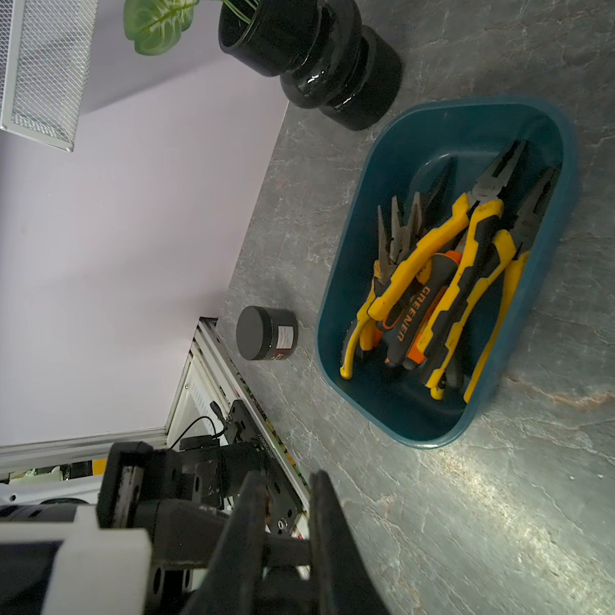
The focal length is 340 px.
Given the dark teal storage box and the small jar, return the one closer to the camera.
the dark teal storage box
